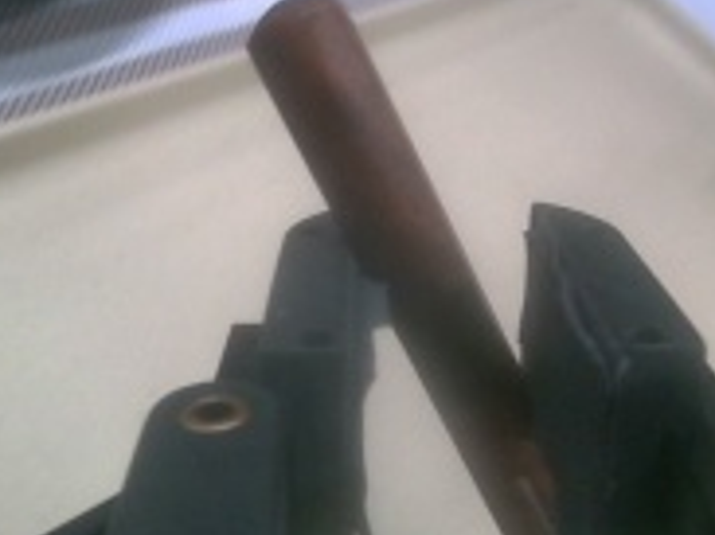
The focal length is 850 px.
Question: Distance of the handle near [396, 205] from the lens, in cm? Digits only.
Answer: 8.6

Question: Which lies at the greater depth: point [439, 493] or point [392, 275]?
Answer: point [439, 493]

Question: What is the direct line distance between the handle near [396, 205] and point [697, 150], in cm? Digits only.
Answer: 26.5

Question: I need to know which is nearer the camera, point [662, 236] or point [556, 505].
Answer: point [556, 505]

Question: Q: distance between point [439, 493] and point [662, 236], in cm? Digits only.
Answer: 13.7

Question: What's the depth to point [509, 287], in cm? Digits only.
Answer: 22.4

Question: Roughly how far is point [556, 505] from point [392, 275] in the actual scene, in cm? Digits only.
Answer: 2.9

